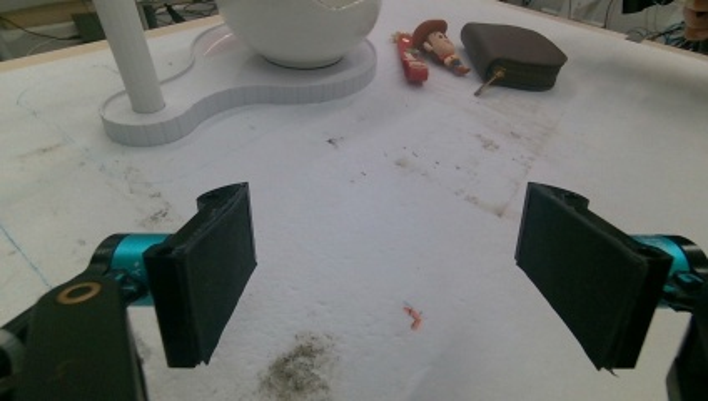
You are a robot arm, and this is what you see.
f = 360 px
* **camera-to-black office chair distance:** no black office chair in this image
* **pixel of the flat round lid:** not found
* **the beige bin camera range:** no beige bin in view
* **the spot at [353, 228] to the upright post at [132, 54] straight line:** 17cm
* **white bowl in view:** yes
